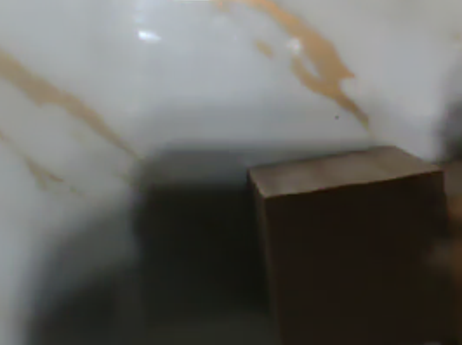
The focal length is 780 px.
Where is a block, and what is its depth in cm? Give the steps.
Location: (351, 208)
Opposite edges: (266, 267), (443, 239)
Apparent size = sqrt((443 - 266)**2 + (267 - 239)**2) = 179 px
Actual size ~ 5.8 cm
Depth = focal length * actual size / apparent size = 780 * 5.8 / 179 = 25.3 cm
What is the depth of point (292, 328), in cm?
25.5
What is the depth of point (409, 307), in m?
0.258
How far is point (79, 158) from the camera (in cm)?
29.9
